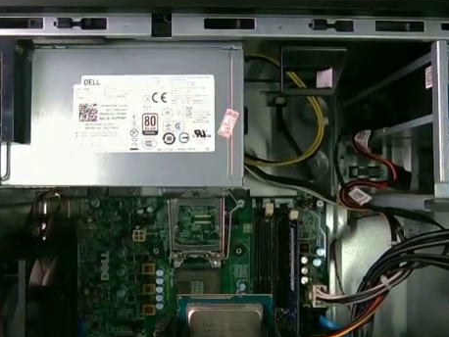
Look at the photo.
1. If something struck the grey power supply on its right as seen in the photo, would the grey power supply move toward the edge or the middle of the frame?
The edge
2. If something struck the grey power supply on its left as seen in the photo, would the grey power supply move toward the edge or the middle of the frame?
The middle
